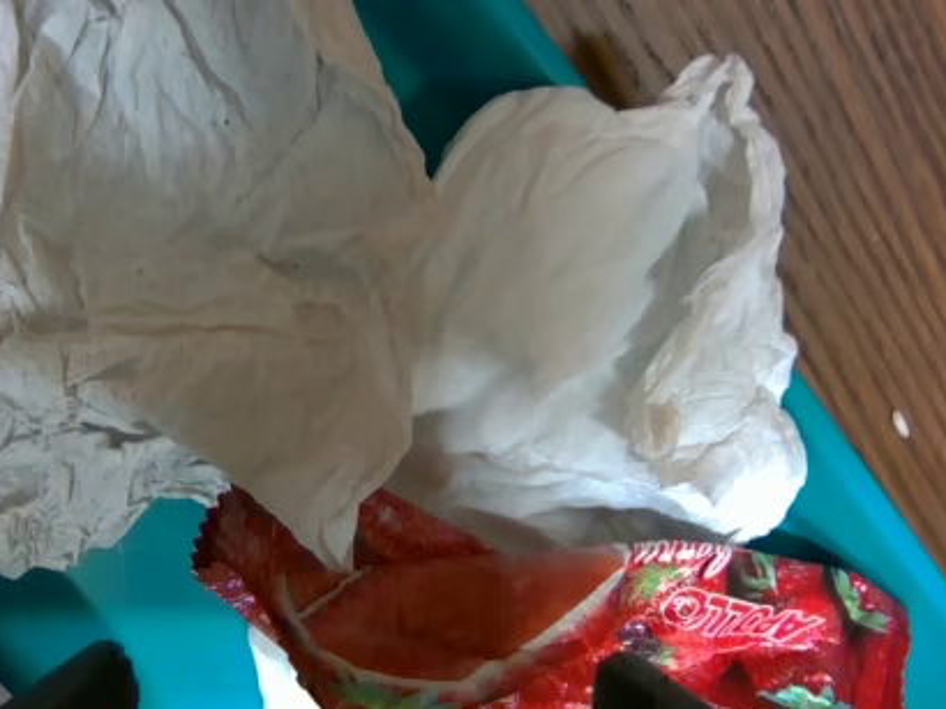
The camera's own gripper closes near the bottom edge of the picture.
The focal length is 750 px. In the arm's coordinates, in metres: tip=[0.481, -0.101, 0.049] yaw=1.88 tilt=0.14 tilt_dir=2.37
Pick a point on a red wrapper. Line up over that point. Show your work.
Red wrapper: at (448, 643)
Spot straight below the gripper: (349, 624)
Gap right in the picture ≈ 0.015 m
Gap up in the picture ≈ -0.005 m
Picture right, in the arm's axes = (cos(yaw), sin(yaw)) = (cos(1.88), sin(1.88)) = (-0.304, 0.953)
Picture up, in the arm's axes = (-sin(yaw), cos(yaw)) = (-0.953, -0.304)
Move = gap right × picture right + gap up × picture up = 0.015 × (-0.304, 0.953) + (-0.005) × (-0.953, -0.304) = (0.000, 0.016) m
Goal = tip + move = (0.481, -0.101) + (0.000, 0.016) = (0.481, -0.085) m
Distance to move = √(0.000² + 0.016²) = 0.016 m
Already lined up (within 0.02 m)? 0.016 < 0.02, so yes
